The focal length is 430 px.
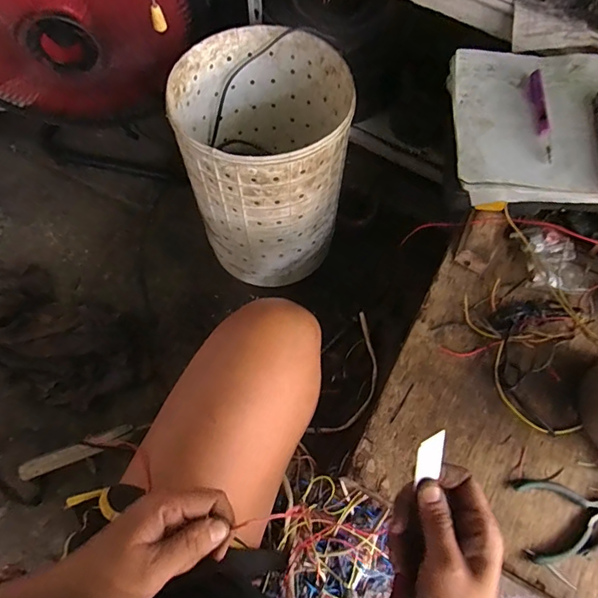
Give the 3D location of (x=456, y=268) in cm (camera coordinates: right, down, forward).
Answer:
(20.4, -4.0, 55.2)

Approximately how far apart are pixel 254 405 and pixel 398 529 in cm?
19.4

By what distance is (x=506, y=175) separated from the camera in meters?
0.493

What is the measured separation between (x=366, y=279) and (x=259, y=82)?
0.414m

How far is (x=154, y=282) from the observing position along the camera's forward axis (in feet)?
2.863

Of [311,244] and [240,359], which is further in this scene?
[311,244]

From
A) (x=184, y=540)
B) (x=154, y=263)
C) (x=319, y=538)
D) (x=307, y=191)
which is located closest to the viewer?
(x=184, y=540)

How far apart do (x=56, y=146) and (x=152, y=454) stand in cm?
87.6

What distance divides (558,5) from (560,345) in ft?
1.569

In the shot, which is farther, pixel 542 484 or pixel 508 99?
pixel 508 99

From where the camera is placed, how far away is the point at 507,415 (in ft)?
1.583

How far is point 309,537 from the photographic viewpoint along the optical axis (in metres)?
0.692

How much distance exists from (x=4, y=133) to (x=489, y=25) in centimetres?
102.5

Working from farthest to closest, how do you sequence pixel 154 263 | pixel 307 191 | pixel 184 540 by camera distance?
pixel 154 263
pixel 307 191
pixel 184 540

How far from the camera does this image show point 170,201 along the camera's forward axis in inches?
36.01

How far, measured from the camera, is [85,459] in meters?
0.720

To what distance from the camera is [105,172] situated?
0.961 m

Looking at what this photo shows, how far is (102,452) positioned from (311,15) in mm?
891

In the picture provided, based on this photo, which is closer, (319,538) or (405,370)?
(405,370)

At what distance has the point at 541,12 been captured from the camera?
592 millimetres

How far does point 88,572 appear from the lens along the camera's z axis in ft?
0.858

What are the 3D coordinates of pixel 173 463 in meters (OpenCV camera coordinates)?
(-0.130, 0.171, 0.442)

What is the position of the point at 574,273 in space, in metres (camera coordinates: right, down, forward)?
(0.346, -0.032, 0.534)
